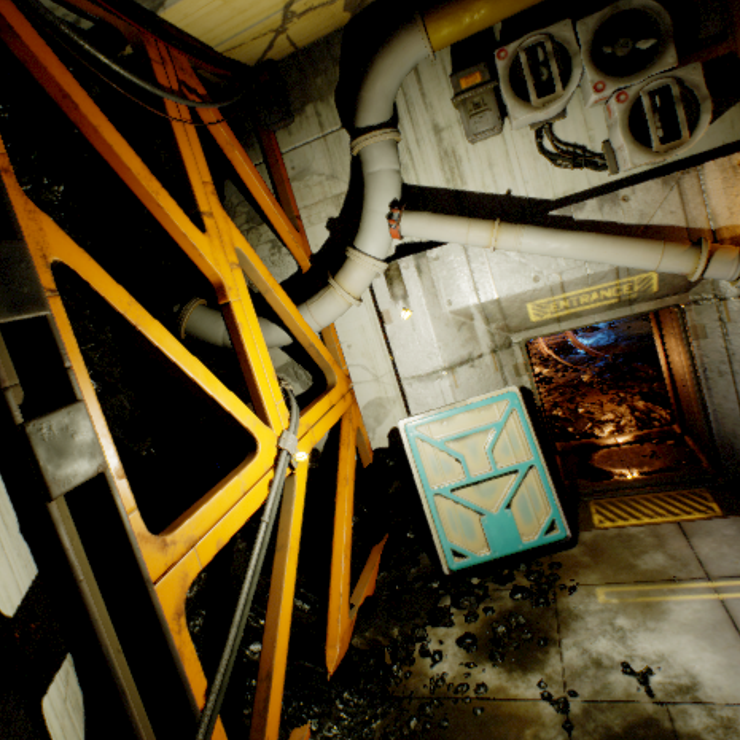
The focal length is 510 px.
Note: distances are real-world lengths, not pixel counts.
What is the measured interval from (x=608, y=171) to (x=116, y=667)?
6692 millimetres

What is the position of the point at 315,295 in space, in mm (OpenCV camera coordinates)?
(-745, -1015, 6711)

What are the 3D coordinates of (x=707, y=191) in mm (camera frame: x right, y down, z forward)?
(3644, -1961, 5723)

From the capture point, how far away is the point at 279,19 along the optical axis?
5.70m

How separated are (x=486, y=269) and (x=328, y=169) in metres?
2.60

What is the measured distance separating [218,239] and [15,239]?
236cm

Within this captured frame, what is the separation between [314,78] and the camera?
6681 mm

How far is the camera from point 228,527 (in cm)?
429

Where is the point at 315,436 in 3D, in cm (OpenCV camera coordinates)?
(-68, 79, 618)

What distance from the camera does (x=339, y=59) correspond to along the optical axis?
6537 millimetres

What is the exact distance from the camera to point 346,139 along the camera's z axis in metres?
6.79

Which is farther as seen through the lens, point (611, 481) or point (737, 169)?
point (611, 481)

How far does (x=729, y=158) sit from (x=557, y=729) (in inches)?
227

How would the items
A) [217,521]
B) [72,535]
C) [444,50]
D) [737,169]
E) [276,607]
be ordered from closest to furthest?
[72,535]
[217,521]
[276,607]
[737,169]
[444,50]

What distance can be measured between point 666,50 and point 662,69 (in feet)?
0.58

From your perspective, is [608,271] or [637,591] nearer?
[637,591]

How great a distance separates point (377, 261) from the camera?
6.43m

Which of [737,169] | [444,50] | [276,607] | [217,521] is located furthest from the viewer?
[444,50]

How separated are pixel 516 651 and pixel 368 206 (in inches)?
203

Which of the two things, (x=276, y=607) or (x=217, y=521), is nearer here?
(x=217, y=521)

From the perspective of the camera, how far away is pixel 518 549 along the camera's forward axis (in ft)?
21.4

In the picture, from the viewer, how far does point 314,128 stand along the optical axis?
270 inches

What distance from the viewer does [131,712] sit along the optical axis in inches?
120
